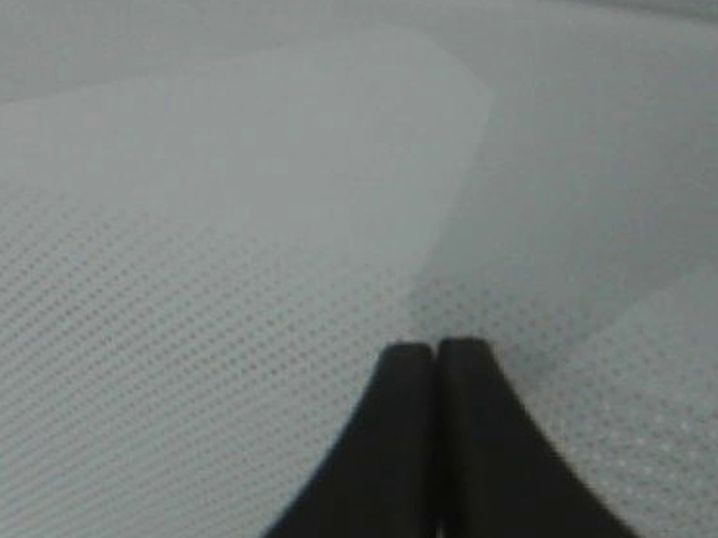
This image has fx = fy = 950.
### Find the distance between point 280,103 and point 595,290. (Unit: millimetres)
43

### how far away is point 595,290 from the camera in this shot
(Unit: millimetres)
112

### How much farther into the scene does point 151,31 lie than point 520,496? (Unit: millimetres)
25

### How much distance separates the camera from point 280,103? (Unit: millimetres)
109

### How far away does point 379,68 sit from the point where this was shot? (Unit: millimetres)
103

